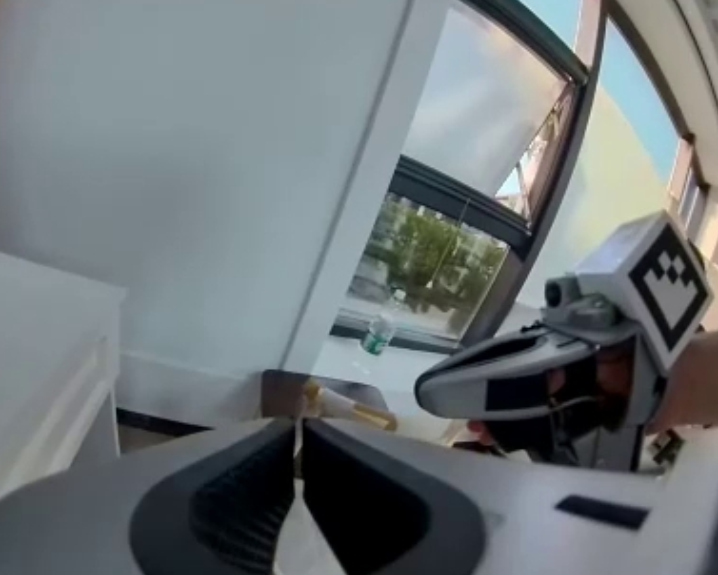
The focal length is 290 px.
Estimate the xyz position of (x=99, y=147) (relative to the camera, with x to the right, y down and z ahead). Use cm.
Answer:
(-58.5, -32.9, 45.0)

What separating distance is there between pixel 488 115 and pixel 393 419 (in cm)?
129.0

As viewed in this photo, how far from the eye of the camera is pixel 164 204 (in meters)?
0.559

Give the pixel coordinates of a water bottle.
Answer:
[374,332]

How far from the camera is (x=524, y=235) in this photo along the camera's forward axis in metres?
1.259

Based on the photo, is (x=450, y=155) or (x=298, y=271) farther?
(x=450, y=155)

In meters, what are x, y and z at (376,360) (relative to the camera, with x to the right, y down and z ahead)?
(0.072, 0.290, 1.140)

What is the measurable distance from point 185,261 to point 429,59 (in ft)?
2.629

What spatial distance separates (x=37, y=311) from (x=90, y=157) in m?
0.484

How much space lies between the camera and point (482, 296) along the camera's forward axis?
143.8 centimetres

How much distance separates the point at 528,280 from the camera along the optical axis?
147.7 cm

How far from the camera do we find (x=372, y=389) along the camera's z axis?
3.043 ft

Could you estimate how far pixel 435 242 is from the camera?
1235mm

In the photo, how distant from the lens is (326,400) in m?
0.430

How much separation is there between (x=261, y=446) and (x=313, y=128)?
0.678m

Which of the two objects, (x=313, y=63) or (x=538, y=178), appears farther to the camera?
(x=538, y=178)

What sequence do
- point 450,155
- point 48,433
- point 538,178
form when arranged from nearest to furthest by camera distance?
point 48,433
point 450,155
point 538,178

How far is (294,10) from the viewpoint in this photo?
0.479m
